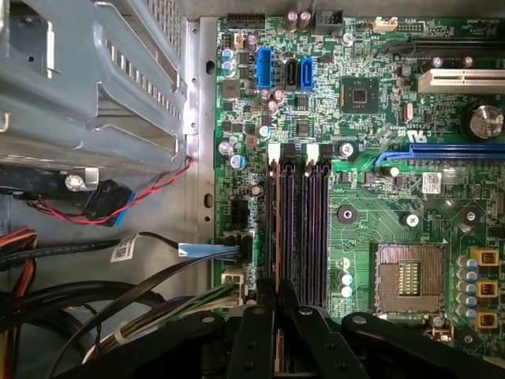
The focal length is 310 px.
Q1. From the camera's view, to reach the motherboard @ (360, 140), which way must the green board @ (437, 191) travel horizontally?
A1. left

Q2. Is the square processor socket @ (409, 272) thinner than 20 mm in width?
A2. no

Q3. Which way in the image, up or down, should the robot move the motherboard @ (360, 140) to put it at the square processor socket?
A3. down

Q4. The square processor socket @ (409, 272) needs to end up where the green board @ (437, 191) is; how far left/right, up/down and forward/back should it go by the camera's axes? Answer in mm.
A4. 17 mm to the right, 49 mm up and 0 mm forward

